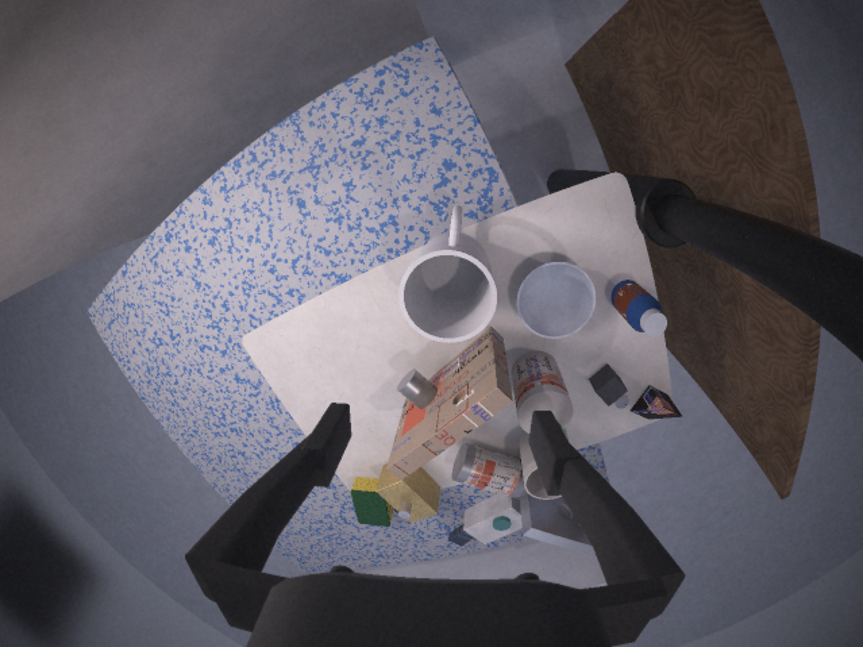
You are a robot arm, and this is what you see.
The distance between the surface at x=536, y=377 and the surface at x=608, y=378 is 12 cm.
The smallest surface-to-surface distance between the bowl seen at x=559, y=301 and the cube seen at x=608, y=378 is 9 cm.
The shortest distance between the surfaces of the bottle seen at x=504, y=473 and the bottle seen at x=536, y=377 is 11 cm.
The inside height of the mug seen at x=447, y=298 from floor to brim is 11 cm.
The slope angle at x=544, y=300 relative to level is 0°.
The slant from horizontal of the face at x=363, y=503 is 0°.
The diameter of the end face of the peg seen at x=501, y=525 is 3 cm.
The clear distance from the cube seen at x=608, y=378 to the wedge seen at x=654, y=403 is 5 cm.
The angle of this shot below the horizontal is 66°.
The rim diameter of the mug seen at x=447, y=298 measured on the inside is 9 cm.
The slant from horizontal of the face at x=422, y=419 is 90°.
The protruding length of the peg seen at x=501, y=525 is 1 cm.
